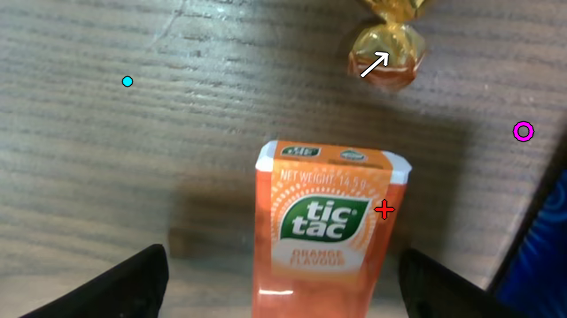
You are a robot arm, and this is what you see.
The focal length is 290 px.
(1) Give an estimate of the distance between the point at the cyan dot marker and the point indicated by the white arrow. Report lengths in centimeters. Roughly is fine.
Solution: 7 cm
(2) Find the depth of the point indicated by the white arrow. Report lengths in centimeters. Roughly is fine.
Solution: 7 cm
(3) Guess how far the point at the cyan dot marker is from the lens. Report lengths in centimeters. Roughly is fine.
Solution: 8 cm
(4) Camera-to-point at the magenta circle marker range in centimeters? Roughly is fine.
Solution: 8 cm
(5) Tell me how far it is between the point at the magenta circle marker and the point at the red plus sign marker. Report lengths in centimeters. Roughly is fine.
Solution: 4 cm
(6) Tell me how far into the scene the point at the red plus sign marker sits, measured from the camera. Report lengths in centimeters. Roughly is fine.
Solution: 7 cm
